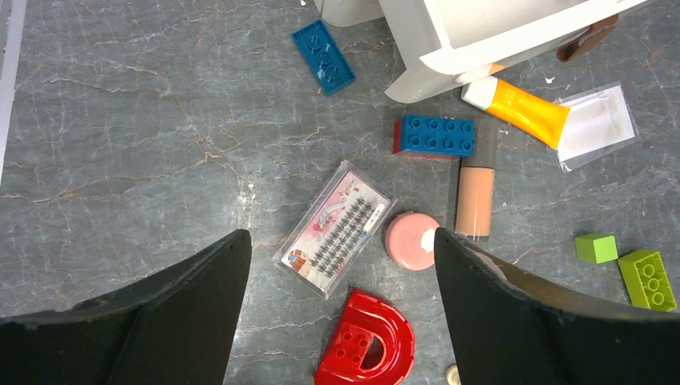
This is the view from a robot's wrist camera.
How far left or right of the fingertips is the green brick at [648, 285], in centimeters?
31.9 right
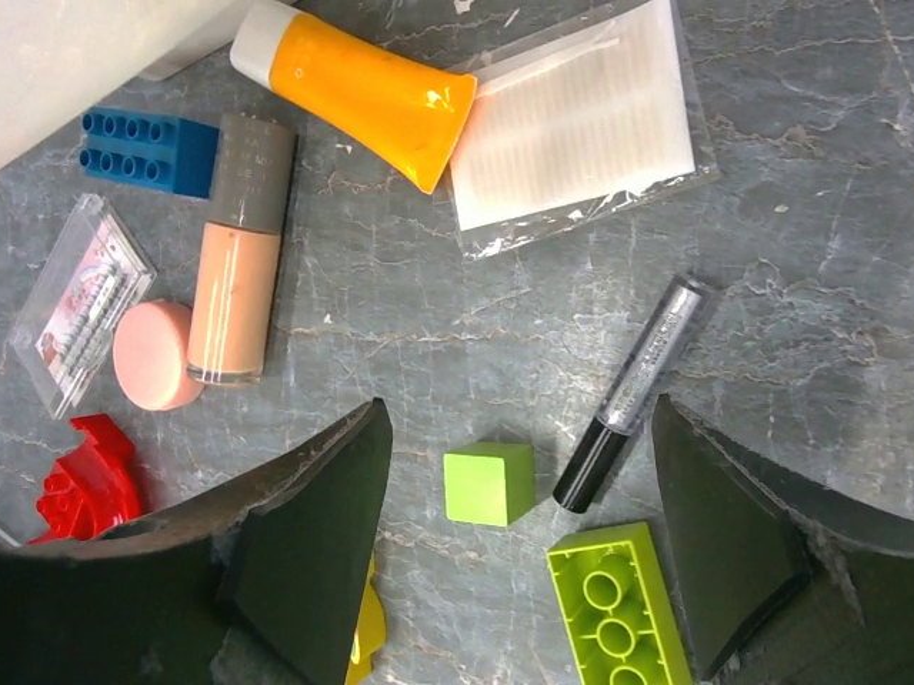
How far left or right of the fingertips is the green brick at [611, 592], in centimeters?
3.0 right
